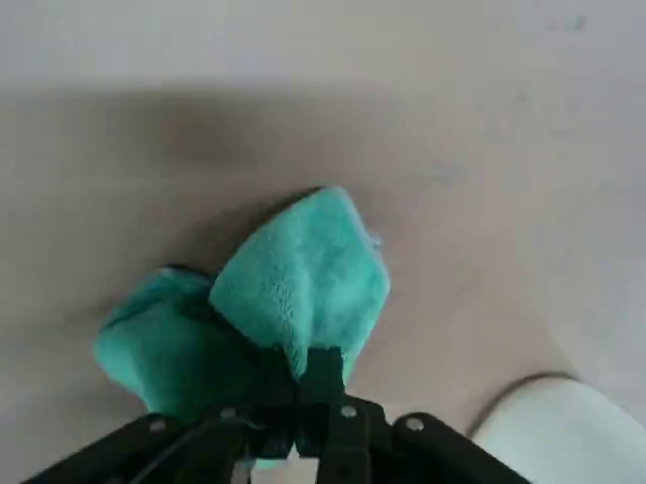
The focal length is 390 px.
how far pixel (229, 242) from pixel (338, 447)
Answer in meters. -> It comes to 0.129 m.
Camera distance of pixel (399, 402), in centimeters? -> Estimated at 29.0 cm.
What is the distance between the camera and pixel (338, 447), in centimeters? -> 8.6 cm or so.
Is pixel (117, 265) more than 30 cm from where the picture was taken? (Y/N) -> N.
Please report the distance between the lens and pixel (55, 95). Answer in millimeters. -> It's roughly 149 mm from the lens.
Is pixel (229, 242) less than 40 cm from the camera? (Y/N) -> Y.
